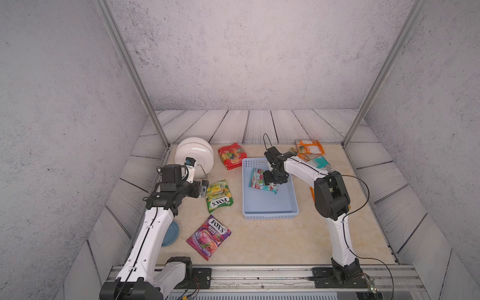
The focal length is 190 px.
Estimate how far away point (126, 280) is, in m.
0.39
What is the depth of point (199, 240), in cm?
82.4
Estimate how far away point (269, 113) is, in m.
1.09
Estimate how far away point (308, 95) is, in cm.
100.3
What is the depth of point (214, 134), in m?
1.21
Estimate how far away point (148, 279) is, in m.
0.40
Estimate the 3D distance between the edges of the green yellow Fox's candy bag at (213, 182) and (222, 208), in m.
0.14
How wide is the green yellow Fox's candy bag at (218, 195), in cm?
12.9
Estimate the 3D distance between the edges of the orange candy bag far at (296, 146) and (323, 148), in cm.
17.0
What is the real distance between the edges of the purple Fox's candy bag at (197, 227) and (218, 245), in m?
0.13
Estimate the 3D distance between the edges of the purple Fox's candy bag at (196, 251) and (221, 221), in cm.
16.0
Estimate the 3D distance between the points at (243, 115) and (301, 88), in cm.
34.6
